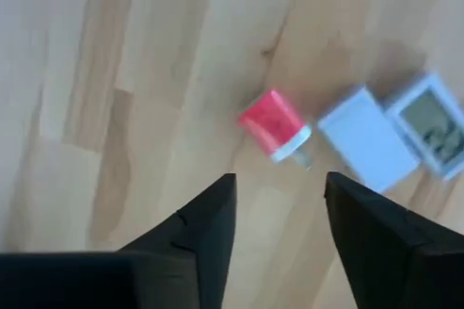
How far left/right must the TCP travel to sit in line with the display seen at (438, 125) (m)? Right by 0.098 m.
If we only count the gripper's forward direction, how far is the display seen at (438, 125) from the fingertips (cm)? 8.0 cm.
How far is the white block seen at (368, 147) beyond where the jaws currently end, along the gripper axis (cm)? 7.8 cm.
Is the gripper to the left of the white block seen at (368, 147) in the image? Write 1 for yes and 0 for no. 1
